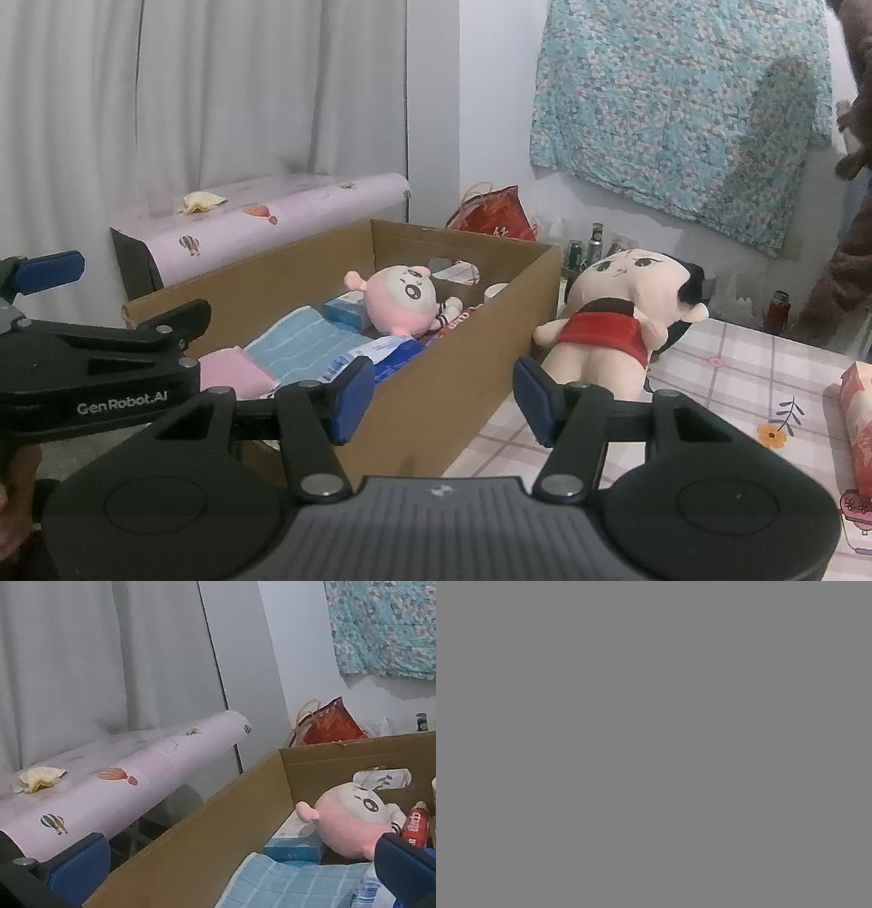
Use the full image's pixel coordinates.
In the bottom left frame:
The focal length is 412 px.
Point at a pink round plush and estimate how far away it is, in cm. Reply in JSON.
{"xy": [349, 820], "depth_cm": 40.6}
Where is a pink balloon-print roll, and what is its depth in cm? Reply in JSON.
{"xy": [107, 784], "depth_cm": 78.6}
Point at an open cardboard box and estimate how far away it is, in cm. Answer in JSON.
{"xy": [183, 850], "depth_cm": 35.2}
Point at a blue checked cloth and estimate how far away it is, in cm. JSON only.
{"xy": [293, 896], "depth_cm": 37.4}
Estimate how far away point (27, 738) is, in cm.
117.8
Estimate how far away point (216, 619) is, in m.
1.498
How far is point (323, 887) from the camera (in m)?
0.372
